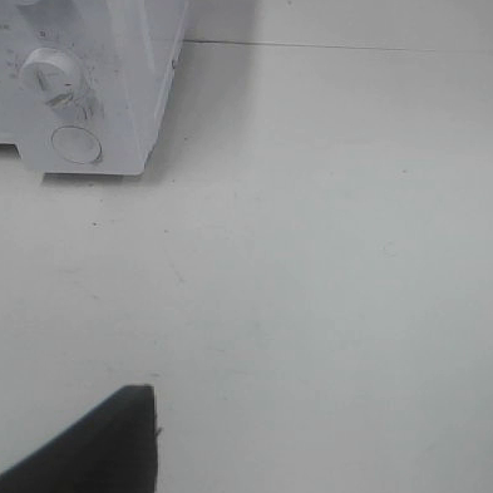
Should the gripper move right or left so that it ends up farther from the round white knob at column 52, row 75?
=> right
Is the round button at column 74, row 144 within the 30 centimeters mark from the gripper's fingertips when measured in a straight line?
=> No.
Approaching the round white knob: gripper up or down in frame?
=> up
